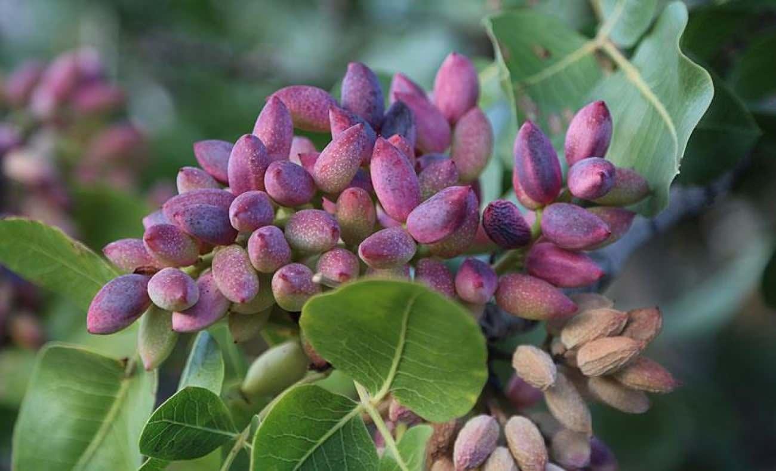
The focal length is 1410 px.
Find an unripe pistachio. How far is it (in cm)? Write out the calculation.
Location: (536, 165)
Opposite edges: (525, 121), (546, 204)
Apparent size = sqrt((546 - 525)**2 + (204 - 121)**2) = 86 px
True size ~ 2.3 cm
Distance from the camera = focal length * true size / apparent size = 1410 * 2.3 / 86 = 37.7 cm
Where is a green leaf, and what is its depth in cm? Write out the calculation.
Location: (400, 345)
Opposite edges: (307, 302), (484, 382)
Apparent size = sqrt((484 - 307)**2 + (382 - 302)**2) = 194 px
True size ~ 4.7 cm
Distance from the camera = focal length * true size / apparent size = 1410 * 4.7 / 194 = 34.2 cm
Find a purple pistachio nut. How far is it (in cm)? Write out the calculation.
Location: (394, 181)
Opposite edges: (380, 137), (406, 219)
Apparent size = sqrt((406 - 380)**2 + (219 - 137)**2) = 86 px
True size ~ 2.2 cm
Distance from the camera = focal length * true size / apparent size = 1410 * 2.2 / 86 = 36.1 cm
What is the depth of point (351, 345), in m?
0.344
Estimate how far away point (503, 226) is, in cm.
36.9
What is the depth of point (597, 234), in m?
0.368
